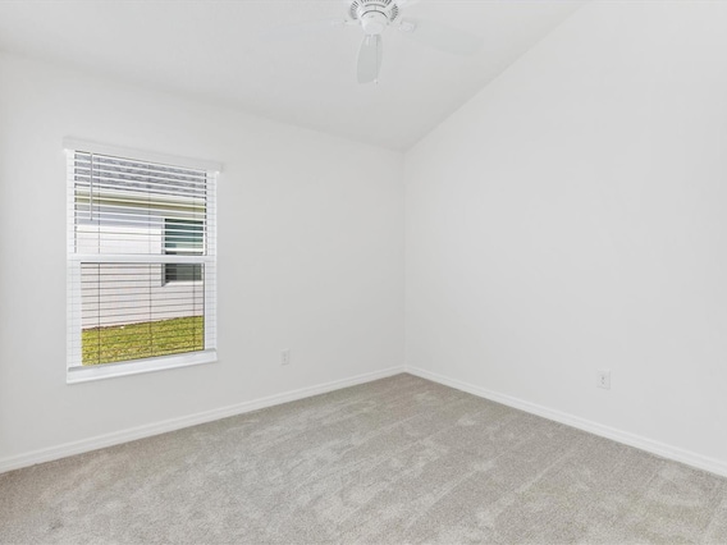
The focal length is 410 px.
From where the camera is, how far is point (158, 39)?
2366 millimetres

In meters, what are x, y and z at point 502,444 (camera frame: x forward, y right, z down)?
(2.54, 0.87, 1.07)

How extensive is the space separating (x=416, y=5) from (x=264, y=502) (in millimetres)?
2786

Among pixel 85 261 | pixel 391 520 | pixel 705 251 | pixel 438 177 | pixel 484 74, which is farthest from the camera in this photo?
pixel 438 177

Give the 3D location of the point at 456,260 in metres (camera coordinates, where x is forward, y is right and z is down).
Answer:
(3.65, 0.83, -0.11)

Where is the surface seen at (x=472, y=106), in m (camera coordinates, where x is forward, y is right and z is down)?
(3.44, 0.92, -1.39)

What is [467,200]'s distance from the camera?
3.53 meters

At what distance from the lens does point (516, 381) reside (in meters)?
3.18

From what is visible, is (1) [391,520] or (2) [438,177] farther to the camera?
(2) [438,177]

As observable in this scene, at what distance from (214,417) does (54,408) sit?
3.07 ft

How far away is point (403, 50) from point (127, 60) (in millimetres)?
1685

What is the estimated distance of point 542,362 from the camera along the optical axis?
3014mm

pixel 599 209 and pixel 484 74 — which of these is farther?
pixel 484 74

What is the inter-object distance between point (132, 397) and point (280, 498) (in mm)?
1312

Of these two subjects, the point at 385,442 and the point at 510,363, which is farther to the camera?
the point at 510,363

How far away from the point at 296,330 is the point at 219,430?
945 mm

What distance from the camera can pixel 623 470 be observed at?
87.0 inches

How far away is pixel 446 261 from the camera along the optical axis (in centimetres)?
375

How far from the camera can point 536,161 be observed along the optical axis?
3.01 metres

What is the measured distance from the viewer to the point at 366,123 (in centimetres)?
353

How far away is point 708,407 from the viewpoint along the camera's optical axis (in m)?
2.22

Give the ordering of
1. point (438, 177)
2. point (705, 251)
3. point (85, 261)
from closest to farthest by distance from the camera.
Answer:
point (705, 251), point (85, 261), point (438, 177)

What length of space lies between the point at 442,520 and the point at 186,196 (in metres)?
2.55
